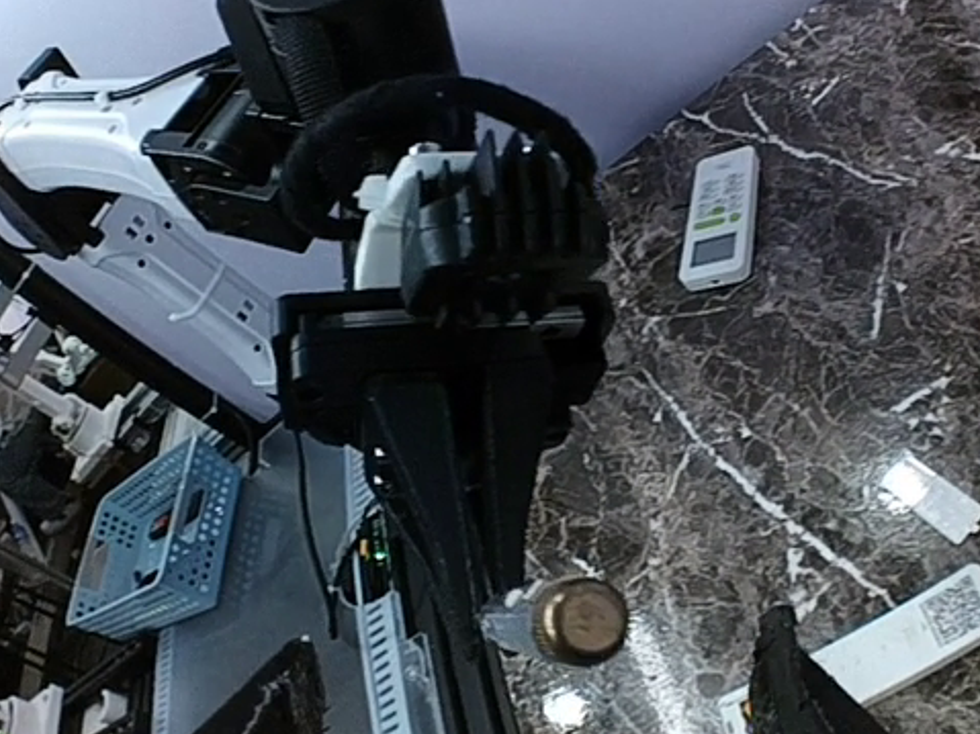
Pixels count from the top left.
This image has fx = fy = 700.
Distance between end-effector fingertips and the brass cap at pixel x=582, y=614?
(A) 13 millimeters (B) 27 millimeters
A
